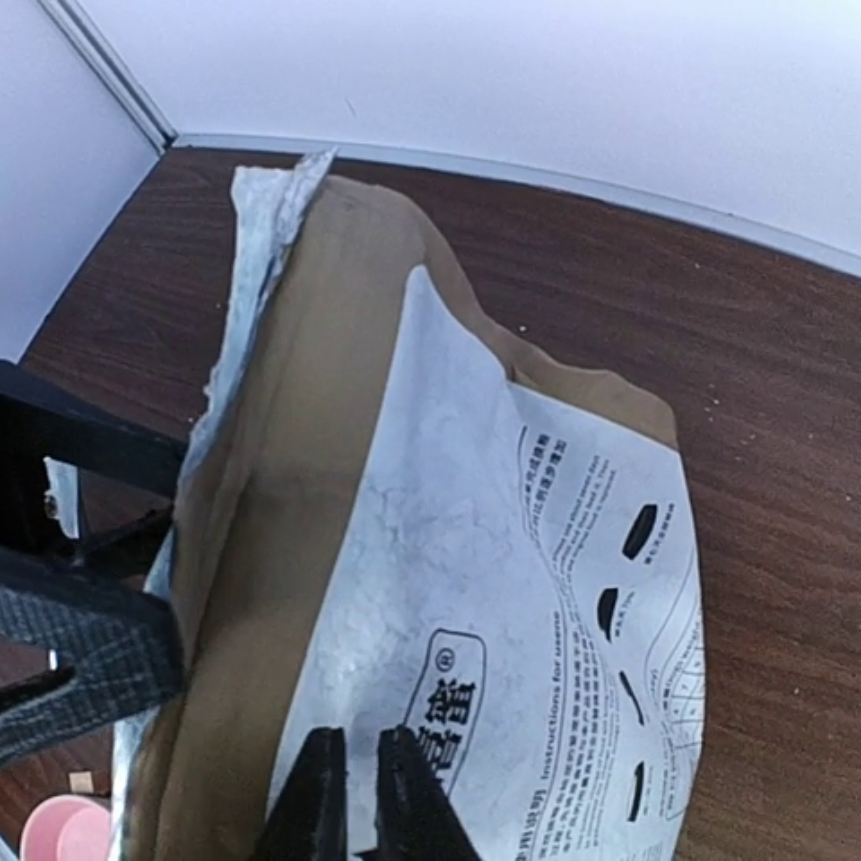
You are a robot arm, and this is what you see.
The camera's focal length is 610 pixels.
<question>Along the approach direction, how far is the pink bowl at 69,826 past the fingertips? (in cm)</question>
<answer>13.6 cm.</answer>
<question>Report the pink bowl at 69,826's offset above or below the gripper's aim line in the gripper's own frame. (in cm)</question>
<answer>31.8 cm down.</answer>
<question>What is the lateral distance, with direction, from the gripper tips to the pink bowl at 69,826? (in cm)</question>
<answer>20.8 cm left.</answer>
